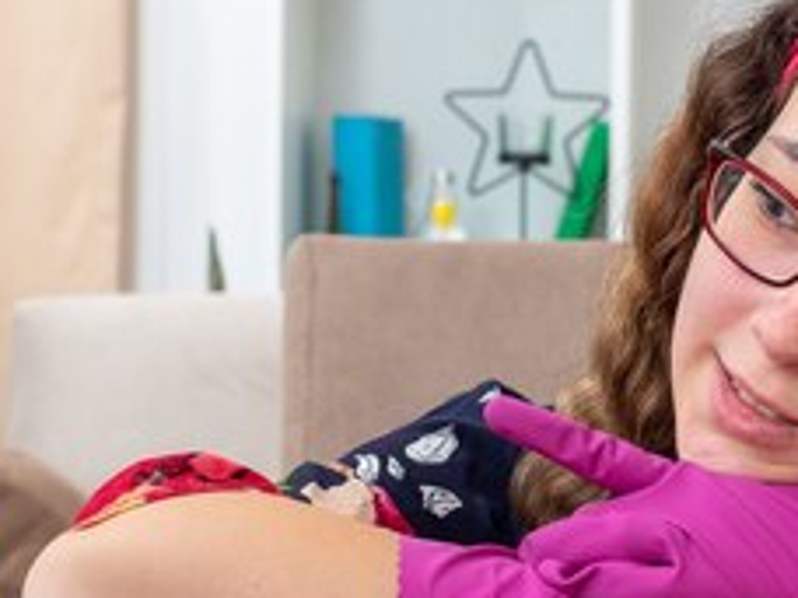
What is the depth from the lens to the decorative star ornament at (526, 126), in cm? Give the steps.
Edge pixels: (443, 103), (610, 103)
True span across the view ~ 24.9 cm
Apparent span = 610 - 443 = 167 px
Focal length ~ 2540 px
Depth = focal length * true span / apparent span = 2540 * 24.9 / 167 = 378.7 cm
